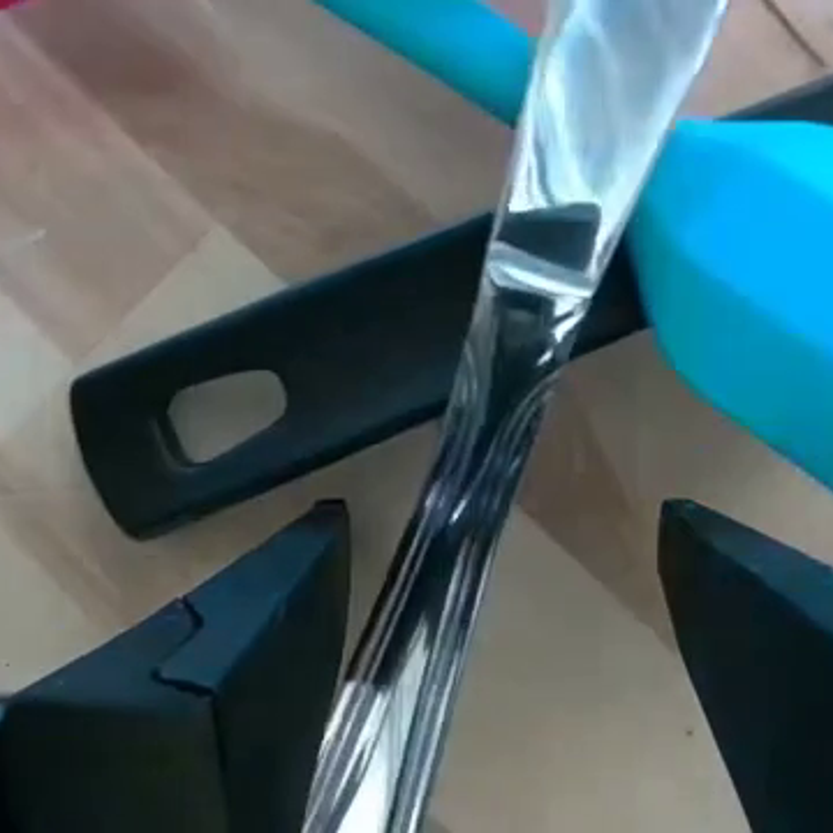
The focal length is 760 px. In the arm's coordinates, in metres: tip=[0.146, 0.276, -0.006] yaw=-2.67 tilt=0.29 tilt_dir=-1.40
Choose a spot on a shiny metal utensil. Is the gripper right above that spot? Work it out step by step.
Shiny metal utensil: pixel (512, 348)
Where the gripper would land: (520, 532)
Error right in the picture: about -0.004 m
Error up in the picture: about 0.027 m
Picture right, in the arm's axes = (cos(yaw), sin(yaw)) = (cos(-2.67), sin(-2.67)) = (-0.891, -0.454)
Picture up, in the arm's axes = (-sin(yaw), cos(yaw)) = (0.454, -0.891)
Move = error right * picture right + error up * picture up = -0.004 * (-0.891, -0.454) + 0.027 * (0.454, -0.891) = (0.016, -0.022) m
Goal = tip + move = (0.146, 0.276) + (0.016, -0.022) = (0.162, 0.254) m
Distance to move = sqrt(0.016^2 + (-0.022)^2) = 0.027 m
Lined up (within 0.02 m)? 0.027 >= 0.02, so no
